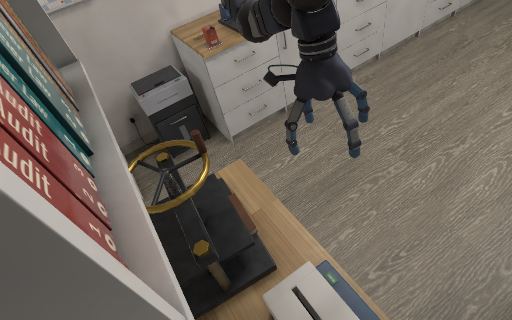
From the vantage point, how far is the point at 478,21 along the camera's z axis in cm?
321.5

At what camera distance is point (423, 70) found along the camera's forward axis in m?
2.81

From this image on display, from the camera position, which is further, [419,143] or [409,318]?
[419,143]

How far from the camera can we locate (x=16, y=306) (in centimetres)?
13.6

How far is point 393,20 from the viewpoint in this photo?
2.84 meters

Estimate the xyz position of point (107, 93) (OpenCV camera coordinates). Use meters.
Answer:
(-1.226, -0.549, 2.443)

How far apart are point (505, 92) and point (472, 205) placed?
1.24 metres

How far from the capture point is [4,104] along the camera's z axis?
0.819ft

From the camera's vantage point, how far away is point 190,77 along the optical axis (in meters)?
2.69

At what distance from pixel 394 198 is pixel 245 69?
1.40m

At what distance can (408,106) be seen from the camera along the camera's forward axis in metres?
2.51

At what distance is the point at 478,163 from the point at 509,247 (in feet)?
2.01

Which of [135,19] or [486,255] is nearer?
[486,255]

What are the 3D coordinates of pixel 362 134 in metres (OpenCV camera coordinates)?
(0.859, -0.206, 2.389)

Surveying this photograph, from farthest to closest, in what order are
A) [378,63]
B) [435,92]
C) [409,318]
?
[378,63]
[435,92]
[409,318]

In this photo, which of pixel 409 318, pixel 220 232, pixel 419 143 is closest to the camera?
pixel 220 232

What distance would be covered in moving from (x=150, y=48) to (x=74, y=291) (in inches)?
102.53

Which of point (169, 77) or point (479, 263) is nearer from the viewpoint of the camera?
point (479, 263)

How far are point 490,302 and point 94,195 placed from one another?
1840 millimetres

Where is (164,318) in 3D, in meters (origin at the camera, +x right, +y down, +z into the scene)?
(-0.064, 0.111, 0.207)

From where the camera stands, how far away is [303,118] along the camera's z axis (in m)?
2.67

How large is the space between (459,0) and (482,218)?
8.956 ft

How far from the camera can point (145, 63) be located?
2.48m
